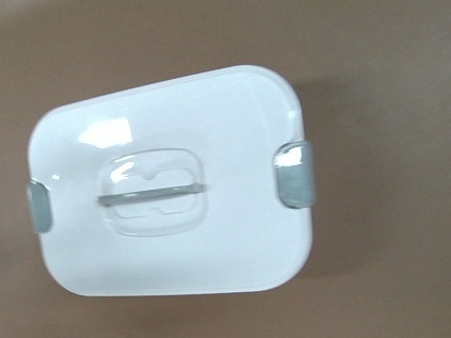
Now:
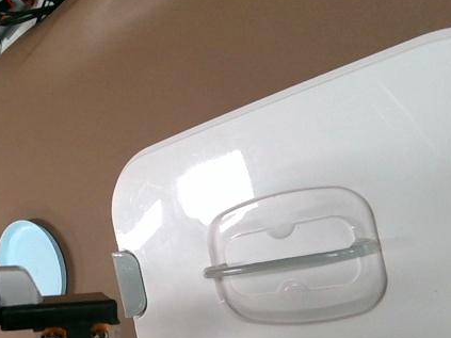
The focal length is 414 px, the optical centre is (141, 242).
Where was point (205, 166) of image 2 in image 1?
[103, 126]
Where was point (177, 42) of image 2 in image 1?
[86, 23]
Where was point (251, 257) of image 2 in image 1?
[129, 191]
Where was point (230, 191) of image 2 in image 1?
[119, 145]
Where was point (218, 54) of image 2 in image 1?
[117, 41]
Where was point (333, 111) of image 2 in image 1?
[186, 102]
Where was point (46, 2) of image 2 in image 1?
out of view
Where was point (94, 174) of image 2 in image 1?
[3, 122]
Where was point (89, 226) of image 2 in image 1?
out of view
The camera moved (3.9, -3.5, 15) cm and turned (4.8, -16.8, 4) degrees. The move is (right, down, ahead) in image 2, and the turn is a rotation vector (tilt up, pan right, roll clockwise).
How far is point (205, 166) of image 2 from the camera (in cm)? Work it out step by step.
Match in image 1: (103, 126)
Lens distortion: small
With the camera's turn undone = (103, 126) rotated by (-4.8, 16.8, -4) degrees = (218, 160)
Parallax in x = 218 - 205 = 13 px
Pixels from centre = 218 - 141 = 77 px
Depth = (focal length * move right - pixels from centre * move ahead) / parallax = (414 * 3.9 - 77 * 15) / 13 = (1614.6 - 1155) / 13 = 459.6 / 13 = 35.4 cm
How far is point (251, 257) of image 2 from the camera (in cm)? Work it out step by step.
Match in image 1: (129, 191)
Lens distortion: small
With the camera's turn undone = (129, 191) rotated by (-4.8, 16.8, -4) degrees = (250, 222)
Parallax in y = 222 - 257 = -35 px
Pixels from centre = 222 - 242 = -20 px
Depth = (focal length * move down - pixels from centre * move ahead) / parallax = (414 * (-3.5) - (-20) * 15) / (-35) = (-1449 - (-300)) / (-35) = -1149 / (-35) = 32.8 cm
